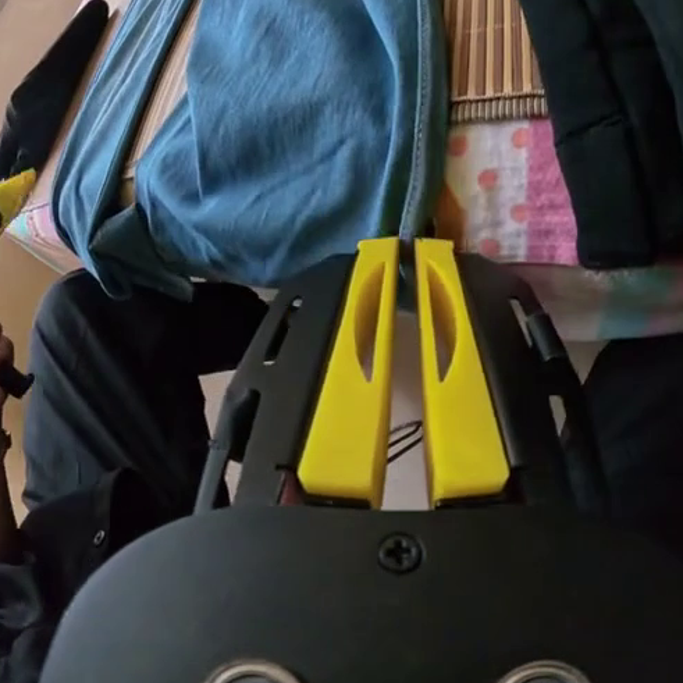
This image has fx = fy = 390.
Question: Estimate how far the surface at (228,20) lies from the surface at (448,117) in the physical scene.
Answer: Straight line: 16.3 centimetres.

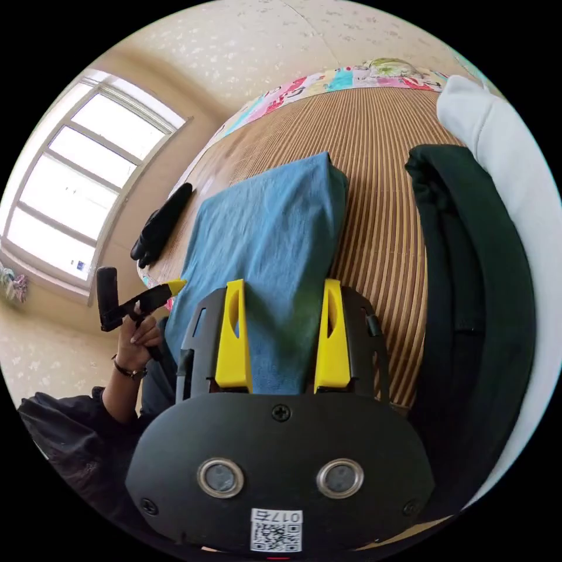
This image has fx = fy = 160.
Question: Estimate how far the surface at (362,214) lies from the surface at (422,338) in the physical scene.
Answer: Straight line: 11.8 centimetres.

